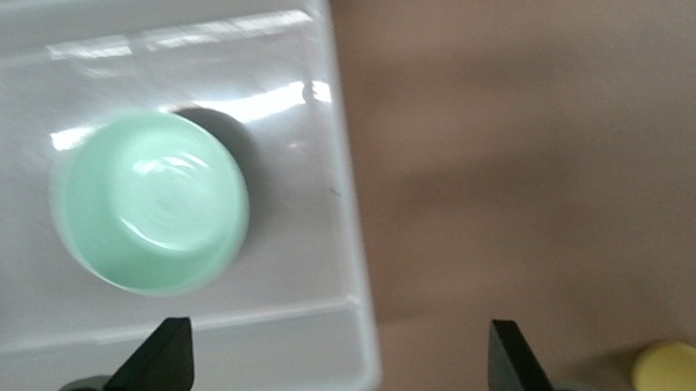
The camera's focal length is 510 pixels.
[request] Relative to the gripper's current aim, how far over and up or down is the mint-green bowl near (151,194)? Use a full sentence.
[reply] You point straight at the mint-green bowl near (151,194) after moving 15.2 centimetres left and 2.0 centimetres up.
[request] What is the projected distance from the fingertips to the mint-green bowl near (151,194) along the approach direction? Use a full sentence.
[reply] Depth-wise, along the approach, the mint-green bowl near (151,194) lies in front of the fingers by 20.4 centimetres.
